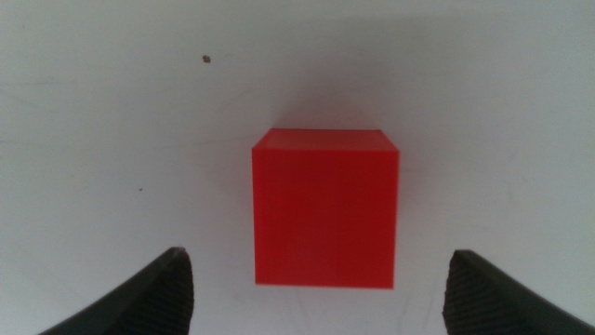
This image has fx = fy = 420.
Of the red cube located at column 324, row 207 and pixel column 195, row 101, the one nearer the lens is the red cube located at column 324, row 207.
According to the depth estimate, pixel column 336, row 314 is 199 millimeters from the camera.
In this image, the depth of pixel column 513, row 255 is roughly 187 millimeters.
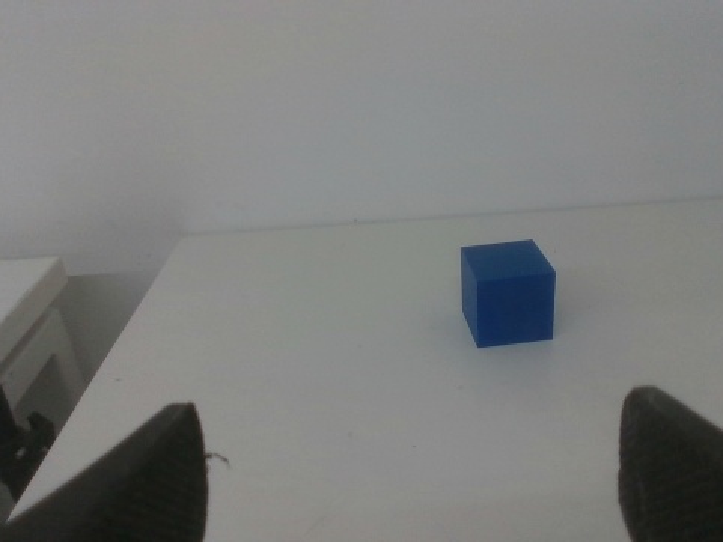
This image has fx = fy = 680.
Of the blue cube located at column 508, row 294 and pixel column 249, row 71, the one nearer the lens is the blue cube located at column 508, row 294.
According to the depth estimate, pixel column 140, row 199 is 661 millimeters from the camera.
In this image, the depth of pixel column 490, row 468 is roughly 346 millimeters.
